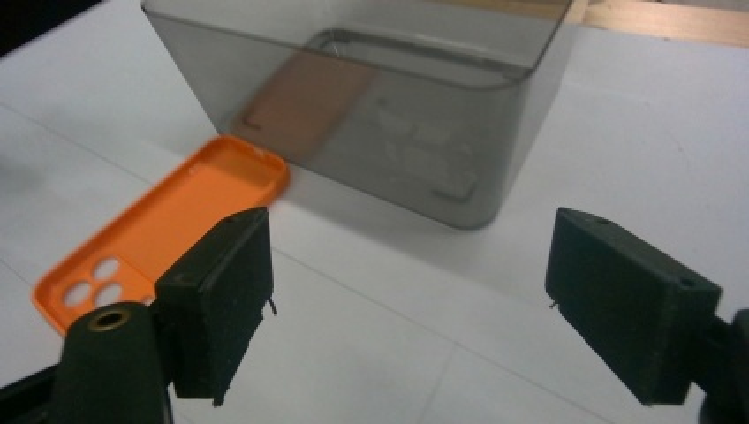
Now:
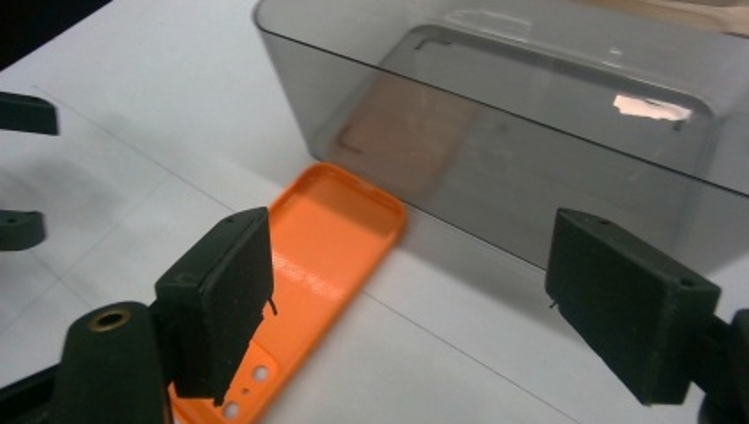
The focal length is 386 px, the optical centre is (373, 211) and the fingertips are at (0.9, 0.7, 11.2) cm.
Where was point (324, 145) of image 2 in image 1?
[228, 123]
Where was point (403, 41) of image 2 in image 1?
[310, 42]
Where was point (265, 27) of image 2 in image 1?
[151, 9]
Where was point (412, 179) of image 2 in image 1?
[299, 144]
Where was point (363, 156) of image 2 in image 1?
[261, 130]
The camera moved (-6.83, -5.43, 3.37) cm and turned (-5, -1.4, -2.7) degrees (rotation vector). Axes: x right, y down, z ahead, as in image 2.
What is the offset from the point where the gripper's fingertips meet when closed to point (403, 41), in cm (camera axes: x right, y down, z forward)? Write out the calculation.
In image 1: (310, 42)
Lens distortion: small
With the camera's turn undone = (310, 42) rotated by (5, 1.4, 2.7) degrees = (326, -2)
Parallax in x = 326 - 403 = -77 px
Pixels from centre = 326 - 373 = -47 px
Depth = (focal length · move right - pixels from centre · move ahead) / parallax = (386 · (-6.83) - (-47) · 3.37) / (-77) = (-2636.38 - (-158.39)) / (-77) = -2477.99 / (-77) = 32.2 cm
Right of the camera = (x - centre x) · depth / focal length = (403 - 373) · 32.2 / 386 = 2.5 cm
Down from the camera = (y - centre y) · depth / focal length = (41 - 211) · 32.2 / 386 = -14.2 cm
Offset = (right, down, depth) - fingertips = (2.5, -14.2, 32.2) - (0.9, 0.7, 11.2) = (1.6, -14.9, 21.0) cm
Between the fingers? no
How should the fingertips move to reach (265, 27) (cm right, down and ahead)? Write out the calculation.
In image 1: (151, 9)
Lens distortion: small
With the camera's turn undone = (151, 9) rotated by (5, 1.4, 2.7) degrees = (163, -44)
Parallax in x = 163 - 265 = -102 px
Pixels from centre = 163 - 373 = -210 px
Depth = (focal length · move right - pixels from centre · move ahead) / parallax = (386 · (-6.83) - (-210) · 3.37) / (-102) = (-2636.38 - (-707.7)) / (-102) = -1928.68 / (-102) = 18.9 cm
Right of the camera = (x - centre x) · depth / focal length = (265 - 373) · 18.9 / 386 = -5.3 cm
Down from the camera = (y - centre y) · depth / focal length = (27 - 211) · 18.9 / 386 = -9.0 cm
Offset = (right, down, depth) - fingertips = (-5.3, -9.0, 18.9) - (0.9, 0.7, 11.2) = (-6.2, -9.7, 7.7) cm
Between the fingers? no
